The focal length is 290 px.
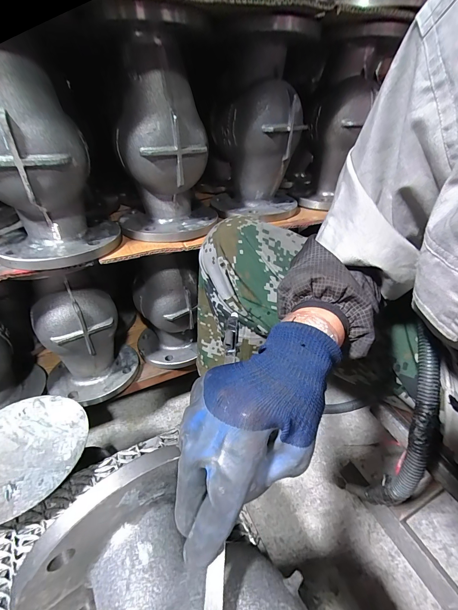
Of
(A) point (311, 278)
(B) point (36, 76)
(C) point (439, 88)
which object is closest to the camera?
(C) point (439, 88)

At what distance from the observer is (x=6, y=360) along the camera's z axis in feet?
1.550

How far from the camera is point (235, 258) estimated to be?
0.384 meters

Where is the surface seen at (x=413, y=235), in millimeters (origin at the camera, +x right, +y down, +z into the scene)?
(162, -61, 253)

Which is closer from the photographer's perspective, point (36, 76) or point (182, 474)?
point (182, 474)

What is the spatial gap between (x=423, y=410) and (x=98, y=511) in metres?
0.322

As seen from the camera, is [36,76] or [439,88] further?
[36,76]

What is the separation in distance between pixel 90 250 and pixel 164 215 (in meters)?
0.139

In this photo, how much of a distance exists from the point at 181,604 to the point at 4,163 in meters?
0.423

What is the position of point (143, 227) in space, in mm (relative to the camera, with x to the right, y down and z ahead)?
(-137, -124, 463)

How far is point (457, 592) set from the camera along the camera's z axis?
1.350 feet

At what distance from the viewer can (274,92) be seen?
0.434 m

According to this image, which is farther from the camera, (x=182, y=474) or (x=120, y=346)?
(x=120, y=346)

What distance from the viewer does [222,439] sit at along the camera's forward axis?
179 millimetres

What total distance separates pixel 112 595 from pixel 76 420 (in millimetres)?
247

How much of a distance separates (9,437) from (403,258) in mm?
506

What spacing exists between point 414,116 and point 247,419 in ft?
0.732

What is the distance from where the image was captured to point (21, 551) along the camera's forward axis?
319mm

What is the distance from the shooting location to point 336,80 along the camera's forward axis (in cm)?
50.0

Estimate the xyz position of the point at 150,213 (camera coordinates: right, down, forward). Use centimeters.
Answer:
(-13.3, -15.5, 48.9)

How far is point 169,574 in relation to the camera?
0.204 metres

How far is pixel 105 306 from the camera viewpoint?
19.49 inches

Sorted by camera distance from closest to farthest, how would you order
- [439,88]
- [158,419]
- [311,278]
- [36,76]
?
[439,88] → [311,278] → [36,76] → [158,419]
